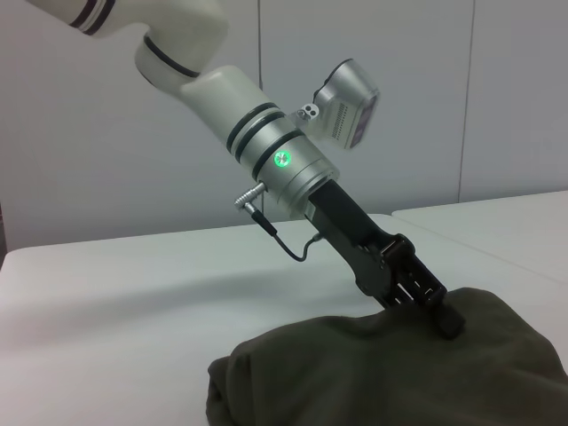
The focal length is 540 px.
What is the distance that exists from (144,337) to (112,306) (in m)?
0.085

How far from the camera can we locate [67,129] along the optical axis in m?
0.787

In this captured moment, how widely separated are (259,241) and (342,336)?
405 millimetres

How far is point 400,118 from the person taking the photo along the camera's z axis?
0.969 metres

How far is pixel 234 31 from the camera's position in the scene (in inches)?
33.13

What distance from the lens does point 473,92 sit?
1.001 meters

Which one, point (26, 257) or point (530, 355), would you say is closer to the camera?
point (530, 355)

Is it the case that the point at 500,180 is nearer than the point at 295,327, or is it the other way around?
the point at 295,327

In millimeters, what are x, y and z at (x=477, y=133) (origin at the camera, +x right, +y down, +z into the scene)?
(357, -154, 1027)

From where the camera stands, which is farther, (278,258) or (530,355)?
(278,258)

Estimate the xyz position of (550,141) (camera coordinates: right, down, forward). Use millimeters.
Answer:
(522, -146, 1083)

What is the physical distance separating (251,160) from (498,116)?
0.708m

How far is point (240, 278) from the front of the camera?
62.6 cm

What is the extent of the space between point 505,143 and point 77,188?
781 mm

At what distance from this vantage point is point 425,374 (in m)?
0.346

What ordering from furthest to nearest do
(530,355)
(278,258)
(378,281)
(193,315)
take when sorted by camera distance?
(278,258)
(193,315)
(378,281)
(530,355)

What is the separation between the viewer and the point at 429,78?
0.966m

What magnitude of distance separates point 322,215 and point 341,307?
122 mm

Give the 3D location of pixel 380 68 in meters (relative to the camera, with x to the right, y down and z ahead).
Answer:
(0.158, -0.252, 0.932)

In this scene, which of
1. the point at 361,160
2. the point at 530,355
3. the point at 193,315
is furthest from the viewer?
the point at 361,160

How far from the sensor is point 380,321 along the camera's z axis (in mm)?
407

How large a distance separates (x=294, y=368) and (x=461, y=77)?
800 mm

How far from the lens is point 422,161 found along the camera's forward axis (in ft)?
3.300
